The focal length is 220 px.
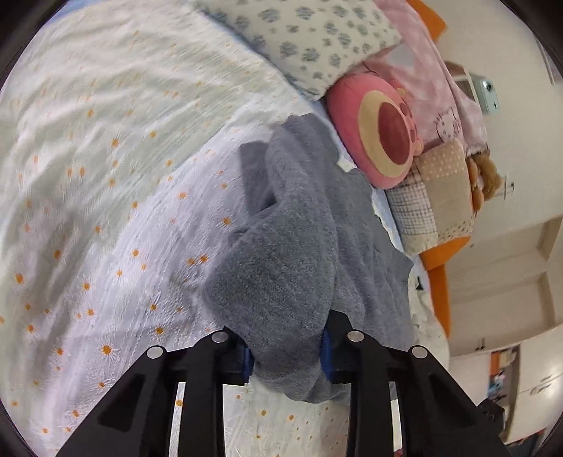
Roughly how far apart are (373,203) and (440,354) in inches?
20.35

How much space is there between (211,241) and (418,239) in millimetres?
781

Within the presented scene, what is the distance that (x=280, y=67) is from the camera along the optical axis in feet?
1.092

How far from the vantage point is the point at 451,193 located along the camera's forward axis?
0.568 m

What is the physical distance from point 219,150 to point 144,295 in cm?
14.3

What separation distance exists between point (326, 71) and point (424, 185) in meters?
0.482

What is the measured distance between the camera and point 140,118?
0.126 m

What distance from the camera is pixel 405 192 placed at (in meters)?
0.637

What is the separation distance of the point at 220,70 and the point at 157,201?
202 millimetres

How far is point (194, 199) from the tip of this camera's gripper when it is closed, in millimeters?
94

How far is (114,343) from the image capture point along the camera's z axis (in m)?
0.084

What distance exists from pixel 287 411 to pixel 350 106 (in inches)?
21.84

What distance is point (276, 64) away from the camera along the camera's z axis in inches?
12.86

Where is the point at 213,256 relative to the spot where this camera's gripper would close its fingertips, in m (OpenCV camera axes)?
(-0.046, -0.026, 0.007)

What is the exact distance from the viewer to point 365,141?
447 mm

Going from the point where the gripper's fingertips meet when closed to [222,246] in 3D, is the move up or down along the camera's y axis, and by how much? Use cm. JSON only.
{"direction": "up", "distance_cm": 3.2}

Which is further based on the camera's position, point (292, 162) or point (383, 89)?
point (383, 89)

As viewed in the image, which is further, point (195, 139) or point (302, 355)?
point (195, 139)

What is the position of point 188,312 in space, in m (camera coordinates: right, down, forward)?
(-0.057, 0.042, 0.116)

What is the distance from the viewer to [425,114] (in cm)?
50.9

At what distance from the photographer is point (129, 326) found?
9.2cm

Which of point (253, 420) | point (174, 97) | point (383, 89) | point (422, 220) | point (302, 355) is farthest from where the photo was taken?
point (422, 220)

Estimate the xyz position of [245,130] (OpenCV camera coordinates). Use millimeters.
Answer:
(-43, -126, 217)

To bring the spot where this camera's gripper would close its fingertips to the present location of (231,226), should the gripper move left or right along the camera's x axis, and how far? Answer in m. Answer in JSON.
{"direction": "left", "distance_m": 0.038}

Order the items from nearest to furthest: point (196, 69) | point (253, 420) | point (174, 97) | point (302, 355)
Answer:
point (302, 355) < point (253, 420) < point (174, 97) < point (196, 69)

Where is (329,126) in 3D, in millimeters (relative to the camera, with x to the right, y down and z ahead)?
(107, -272, 447)

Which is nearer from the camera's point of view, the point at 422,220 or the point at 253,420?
the point at 253,420
